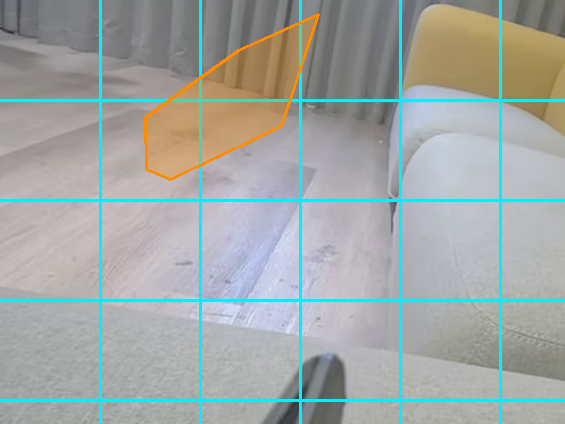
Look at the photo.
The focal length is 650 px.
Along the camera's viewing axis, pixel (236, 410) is 0.31 m out.
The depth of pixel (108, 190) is 1.78 m.
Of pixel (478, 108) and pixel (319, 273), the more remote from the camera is pixel (478, 108).
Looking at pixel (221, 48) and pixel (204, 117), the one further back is pixel (221, 48).
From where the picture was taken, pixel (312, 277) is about 1.45 m away.
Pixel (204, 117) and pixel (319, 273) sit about 1.48 m from each other.
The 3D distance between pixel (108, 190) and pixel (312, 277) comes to 0.61 m.
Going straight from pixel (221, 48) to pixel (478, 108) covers 1.89 m.
